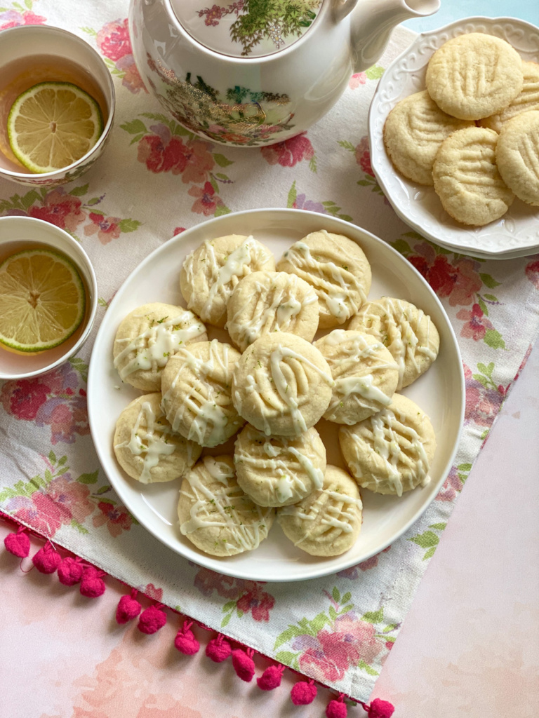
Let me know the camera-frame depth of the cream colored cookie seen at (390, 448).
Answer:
~18.6 inches
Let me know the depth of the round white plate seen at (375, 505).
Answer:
~19.3 inches
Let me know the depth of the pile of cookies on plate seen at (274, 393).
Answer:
~17.6 inches
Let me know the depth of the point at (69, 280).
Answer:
~19.0 inches
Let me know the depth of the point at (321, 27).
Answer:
~15.9 inches
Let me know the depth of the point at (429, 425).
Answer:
~19.0 inches
